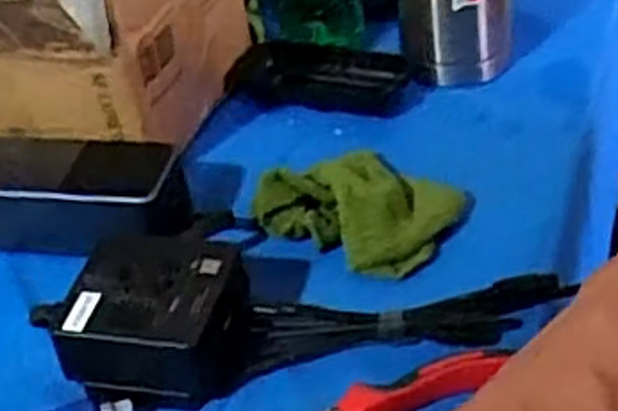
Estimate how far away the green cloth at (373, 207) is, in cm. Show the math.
Opposite edges: (261, 174), (437, 249)
Physical span: about 11.1 cm
Apparent span = sqrt((437 - 261)^2 + (249 - 174)^2) = 191 px
Focal length: about 1000 px
Distance from the camera = focal length * physical span / apparent span = 1000 * 11.1 / 191 = 58.1 cm
